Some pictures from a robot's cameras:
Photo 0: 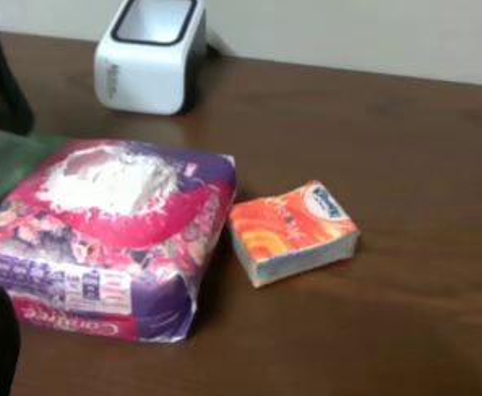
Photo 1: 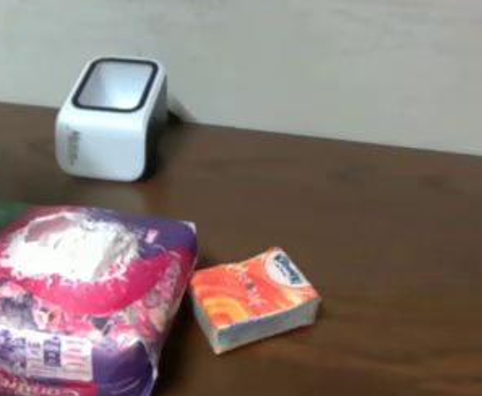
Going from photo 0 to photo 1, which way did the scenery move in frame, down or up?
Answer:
down
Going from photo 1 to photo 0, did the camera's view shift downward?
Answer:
yes
